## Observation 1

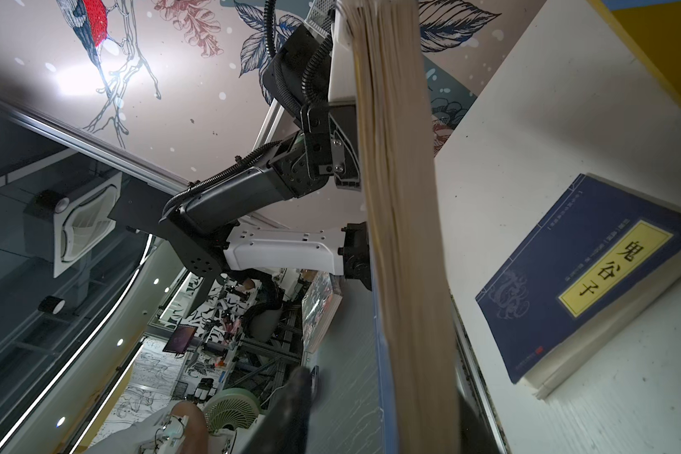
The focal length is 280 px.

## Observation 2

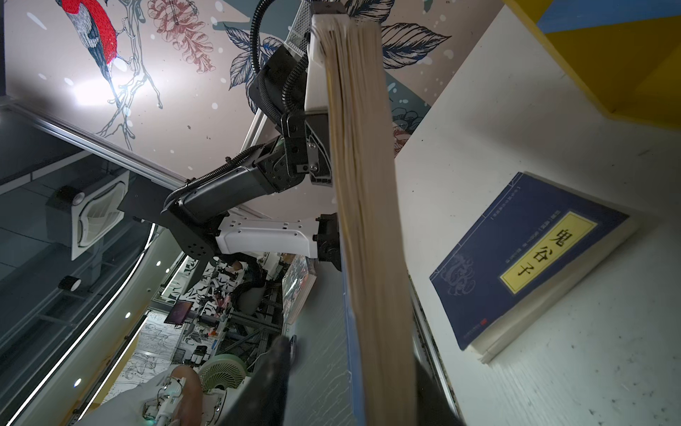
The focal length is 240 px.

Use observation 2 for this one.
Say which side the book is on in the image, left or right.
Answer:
Right.
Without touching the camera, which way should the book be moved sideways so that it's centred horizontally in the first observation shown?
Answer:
Left.
